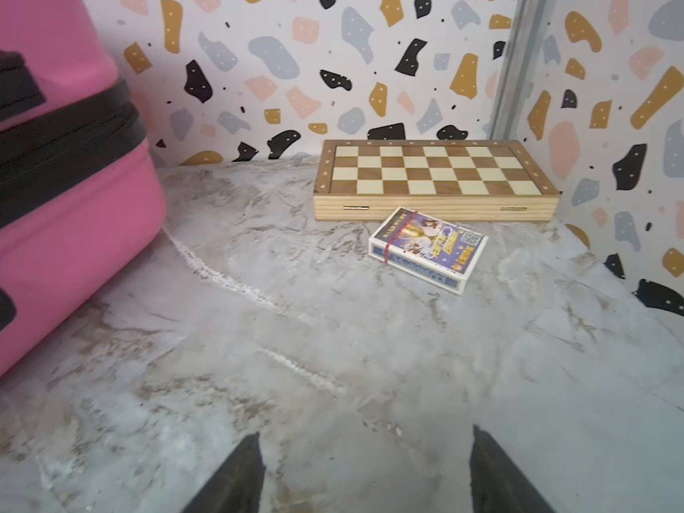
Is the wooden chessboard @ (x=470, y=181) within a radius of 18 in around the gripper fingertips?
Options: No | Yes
Yes
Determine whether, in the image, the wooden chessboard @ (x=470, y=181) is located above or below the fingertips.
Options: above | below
above
